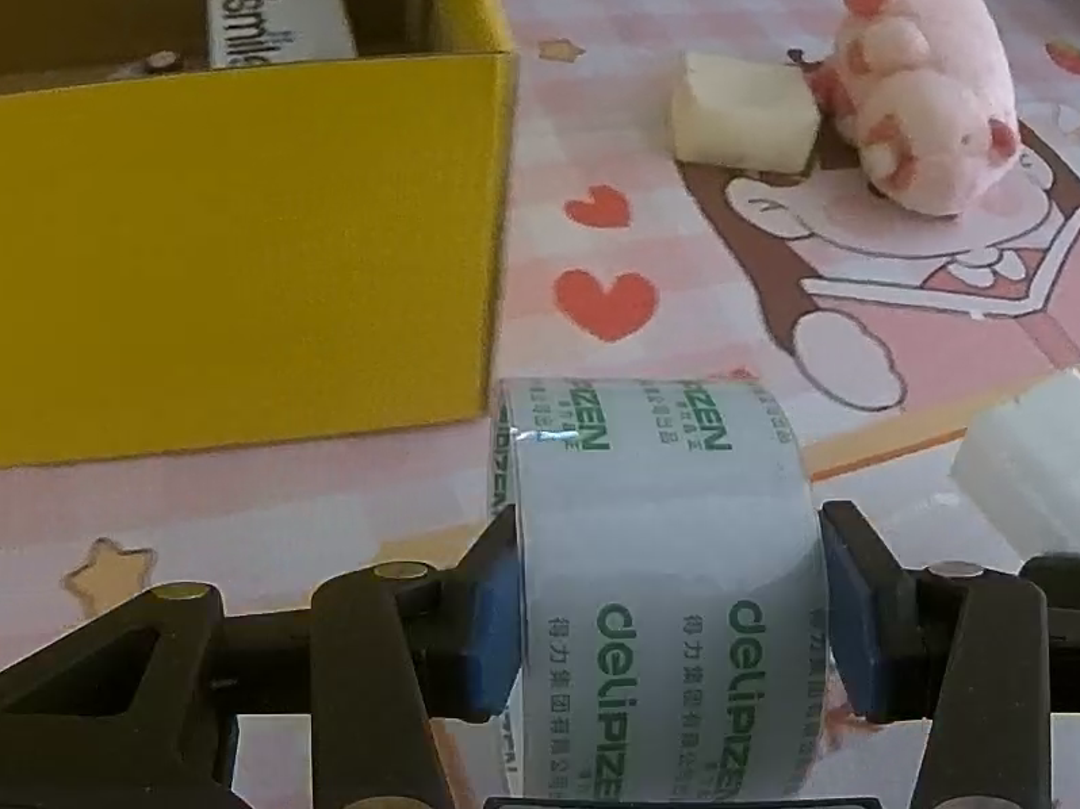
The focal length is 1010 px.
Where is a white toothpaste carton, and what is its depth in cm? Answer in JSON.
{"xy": [279, 19], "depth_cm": 34.4}
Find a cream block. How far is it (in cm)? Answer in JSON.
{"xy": [739, 114], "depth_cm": 38.7}
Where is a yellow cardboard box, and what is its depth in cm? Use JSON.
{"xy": [171, 269], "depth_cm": 20.9}
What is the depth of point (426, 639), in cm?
9.7
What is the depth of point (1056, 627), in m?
0.095
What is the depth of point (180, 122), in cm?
18.5
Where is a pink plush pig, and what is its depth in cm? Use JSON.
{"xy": [922, 107], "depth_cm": 37.0}
